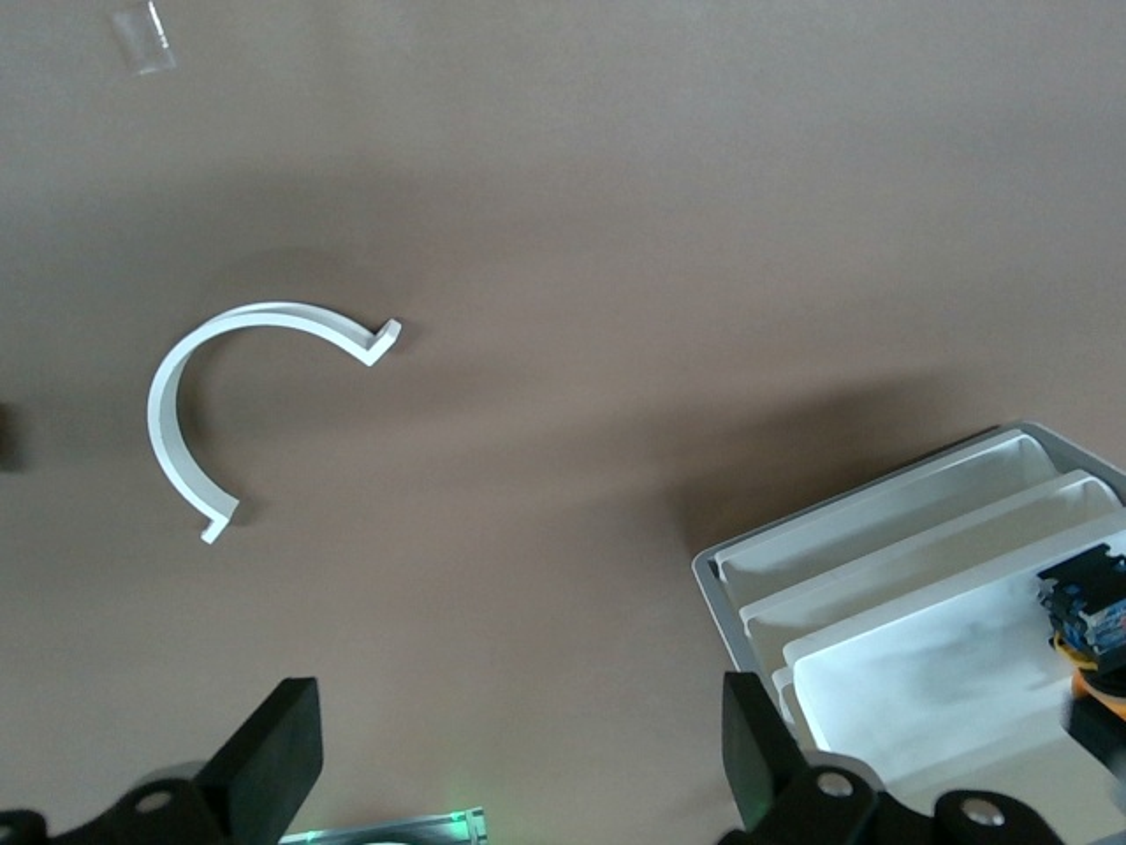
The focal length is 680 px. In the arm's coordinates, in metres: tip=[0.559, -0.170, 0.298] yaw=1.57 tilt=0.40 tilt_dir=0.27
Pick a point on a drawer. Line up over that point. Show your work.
Drawer: at (915, 669)
Spot straight below the gripper: (494, 310)
Gap right in the picture ≈ 0.239 m
Gap up in the picture ≈ -0.193 m
Picture right, in the arm's axes = (cos(yaw), sin(yaw)) = (cos(1.57), sin(1.57)) = (0.001, 1.000)
Picture up, in the arm's axes = (-sin(yaw), cos(yaw)) = (-1.000, 0.001)
Move = gap right * picture right + gap up * picture up = 0.239 * (0.001, 1.000) + (-0.193) * (-1.000, 0.001) = (0.193, 0.239) m
Goal = tip + move = (0.559, -0.170) + (0.193, 0.239) = (0.752, 0.069) m
Distance to move = sqrt(0.193^2 + 0.239^2) = 0.307 m
Lined up before moving (within 0.02 m)? 0.307 >= 0.02, so no
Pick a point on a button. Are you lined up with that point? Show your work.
Button: at (1091, 620)
Spot straight below the gripper: (494, 310)
Gap right in the picture ≈ 0.328 m
Gap up in the picture ≈ -0.152 m
Picture right, in the arm's axes = (cos(yaw), sin(yaw)) = (cos(1.57), sin(1.57)) = (0.001, 1.000)
Picture up, in the arm's axes = (-sin(yaw), cos(yaw)) = (-1.000, 0.001)
Move = gap right * picture right + gap up * picture up = 0.328 * (0.001, 1.000) + (-0.152) * (-1.000, 0.001) = (0.152, 0.328) m
Goal = tip + move = (0.559, -0.170) + (0.152, 0.328) = (0.711, 0.158) m
Distance to move = sqrt(0.152^2 + 0.328^2) = 0.362 m
Lined up (within 0.02 m)? 0.362 >= 0.02, so no
